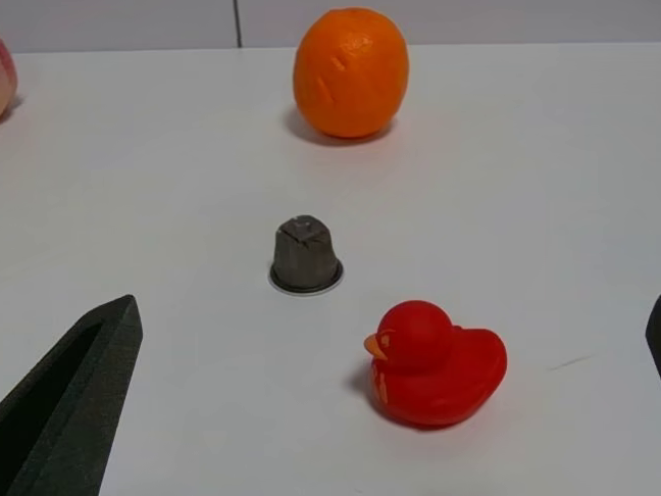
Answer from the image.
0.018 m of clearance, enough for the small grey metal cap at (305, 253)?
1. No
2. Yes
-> 1
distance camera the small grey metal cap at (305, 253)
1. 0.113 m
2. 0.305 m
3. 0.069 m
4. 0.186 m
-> 2
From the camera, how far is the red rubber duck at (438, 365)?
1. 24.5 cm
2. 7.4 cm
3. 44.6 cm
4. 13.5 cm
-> 1
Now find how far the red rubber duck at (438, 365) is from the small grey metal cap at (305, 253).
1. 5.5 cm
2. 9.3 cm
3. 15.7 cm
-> 2
